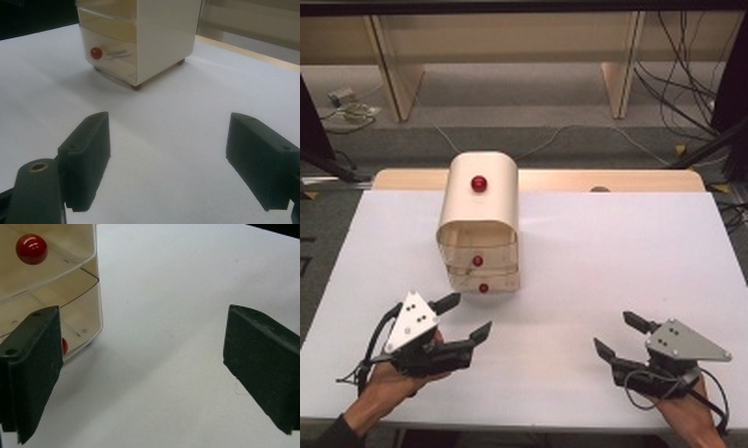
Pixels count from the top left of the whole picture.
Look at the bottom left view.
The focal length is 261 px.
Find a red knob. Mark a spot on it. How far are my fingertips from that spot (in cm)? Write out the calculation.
Where the fingertips would meet: pixel (145, 321), depth: about 11.4 cm
Red knob: pixel (31, 248), depth: about 14.2 cm
Ahead = object depth - fingertip depth = 14.2 - 11.4 = 2.8 cm
Right of the fingertips: about -6.0 cm
Down from the fingertips: about -3.8 cm
Distance = sqrt(ahead^2 + right^2 + down^2) = sqrt(2.8^2 + (-6.0)^2 + (-3.8)^2) = 7.6 cm
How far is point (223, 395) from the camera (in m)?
0.225
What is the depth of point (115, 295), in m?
0.344
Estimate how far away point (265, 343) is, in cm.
7.6
